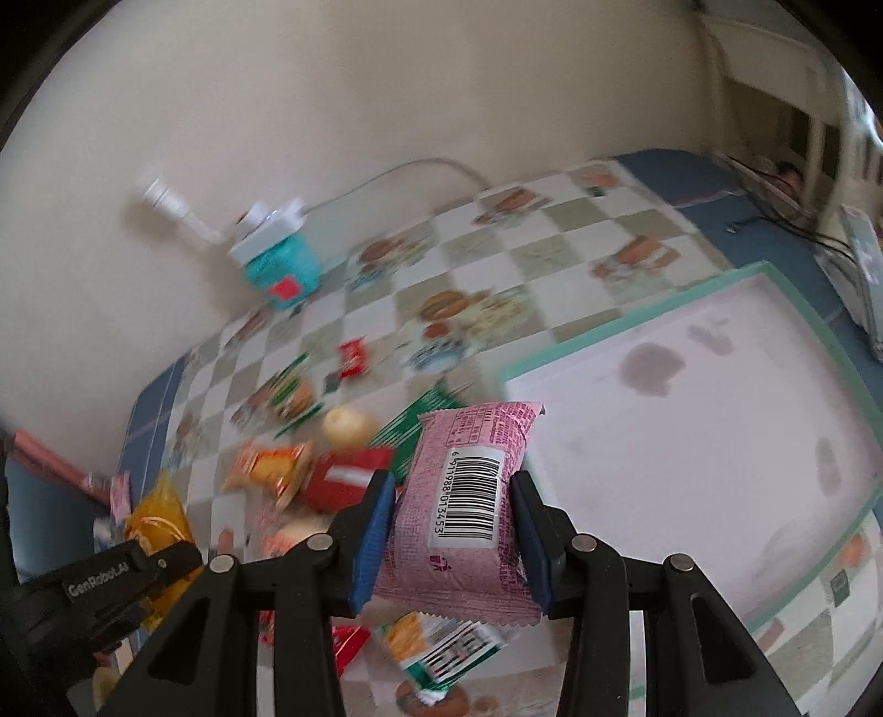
<question>Checking: how far is the barcode @ (464, 521) from the pink snack packet @ (452, 556)? Roughly is fine. Tell me briefly.</question>
<answer>roughly 1cm</answer>
<question>Is the barcode @ (464, 521)'s width under 3.8cm?</question>
<answer>yes</answer>
